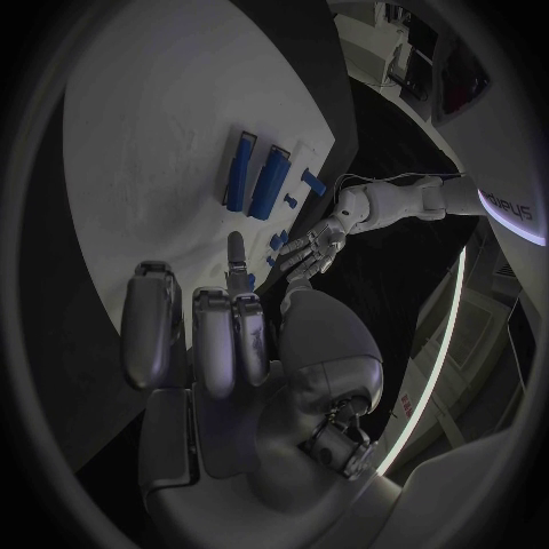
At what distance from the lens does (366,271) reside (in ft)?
2.829

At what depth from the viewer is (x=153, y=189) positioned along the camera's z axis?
82 mm

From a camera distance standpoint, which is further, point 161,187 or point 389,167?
point 389,167

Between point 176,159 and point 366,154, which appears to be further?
point 366,154

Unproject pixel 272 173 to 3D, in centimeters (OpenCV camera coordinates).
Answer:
(0.2, -7.9, 13.9)

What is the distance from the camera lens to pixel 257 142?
11.8 cm

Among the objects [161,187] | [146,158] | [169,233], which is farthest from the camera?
[169,233]

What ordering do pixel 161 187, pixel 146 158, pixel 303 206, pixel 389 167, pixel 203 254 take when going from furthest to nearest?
pixel 389 167 → pixel 303 206 → pixel 203 254 → pixel 161 187 → pixel 146 158

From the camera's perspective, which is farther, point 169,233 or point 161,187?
point 169,233

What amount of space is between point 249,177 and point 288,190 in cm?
11.8

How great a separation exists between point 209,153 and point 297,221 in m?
0.335

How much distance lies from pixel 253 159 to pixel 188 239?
0.291ft

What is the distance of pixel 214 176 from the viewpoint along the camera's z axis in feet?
0.399

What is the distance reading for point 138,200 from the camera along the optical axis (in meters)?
0.077

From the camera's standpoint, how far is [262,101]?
105mm

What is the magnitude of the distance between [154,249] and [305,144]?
0.228 m

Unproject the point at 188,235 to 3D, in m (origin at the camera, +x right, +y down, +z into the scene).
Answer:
(-0.081, -0.031, 0.136)

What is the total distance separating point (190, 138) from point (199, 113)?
0.62 inches

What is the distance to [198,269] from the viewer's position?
0.160 meters

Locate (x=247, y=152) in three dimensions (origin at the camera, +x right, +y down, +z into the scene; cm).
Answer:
(-1.9, -8.1, 11.2)

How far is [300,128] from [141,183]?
0.189m

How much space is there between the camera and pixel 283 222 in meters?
0.316

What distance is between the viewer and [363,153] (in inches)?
36.85
